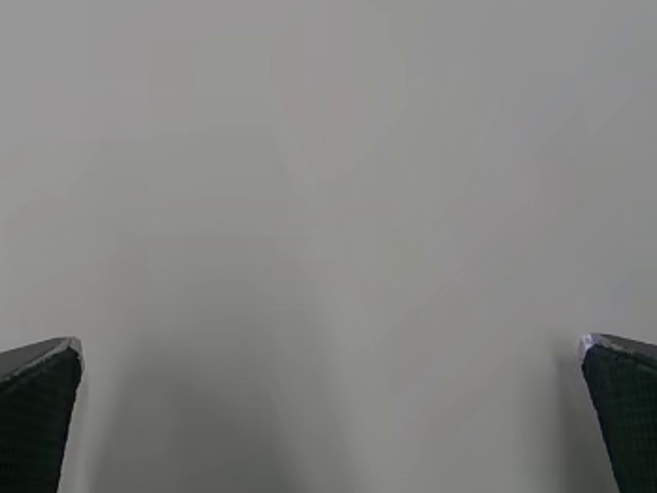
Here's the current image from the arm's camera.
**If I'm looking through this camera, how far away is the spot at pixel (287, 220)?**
About 11.6 cm.

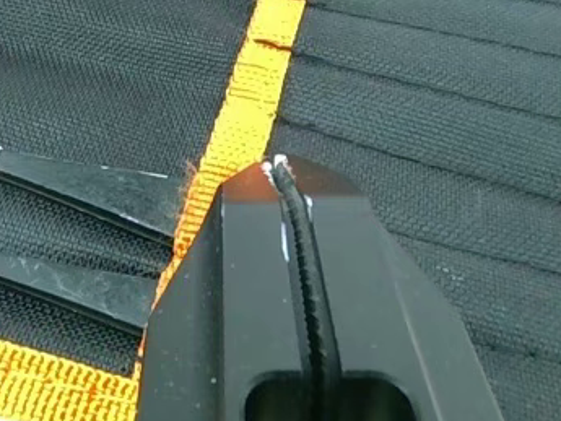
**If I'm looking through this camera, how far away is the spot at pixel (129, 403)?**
About 9.1 cm.

